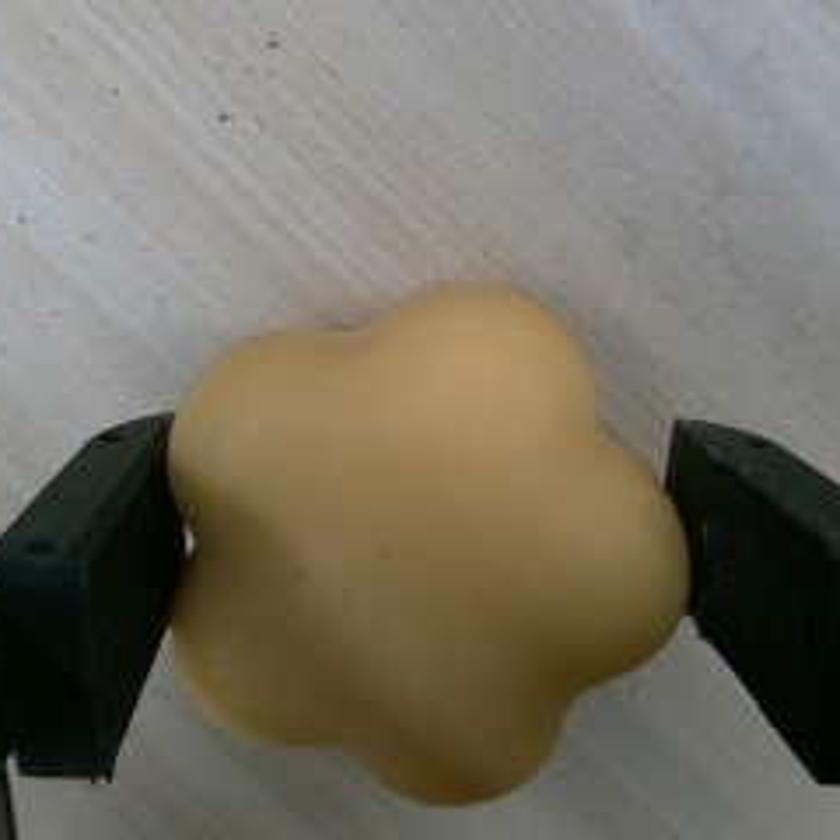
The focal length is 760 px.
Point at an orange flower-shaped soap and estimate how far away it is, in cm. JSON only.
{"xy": [435, 575], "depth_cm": 7.0}
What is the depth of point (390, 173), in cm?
11.0
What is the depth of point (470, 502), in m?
0.069
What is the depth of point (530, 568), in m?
0.070
